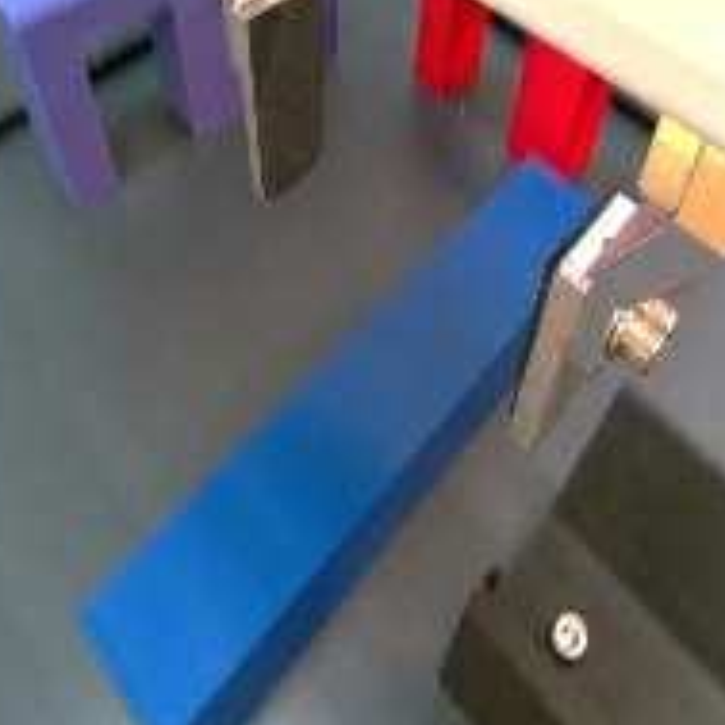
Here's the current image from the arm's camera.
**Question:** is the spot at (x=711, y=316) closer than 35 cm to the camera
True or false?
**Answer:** True

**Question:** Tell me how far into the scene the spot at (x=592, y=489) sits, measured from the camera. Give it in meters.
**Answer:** The depth is 0.193 m.

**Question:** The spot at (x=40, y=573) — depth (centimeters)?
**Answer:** The depth is 19.1 cm.

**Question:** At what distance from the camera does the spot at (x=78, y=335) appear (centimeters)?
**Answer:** Roughly 23.7 cm.

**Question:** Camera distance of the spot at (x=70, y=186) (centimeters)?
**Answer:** Around 26.0 cm.

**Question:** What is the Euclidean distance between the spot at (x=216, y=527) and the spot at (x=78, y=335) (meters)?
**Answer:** Close to 0.113 m.

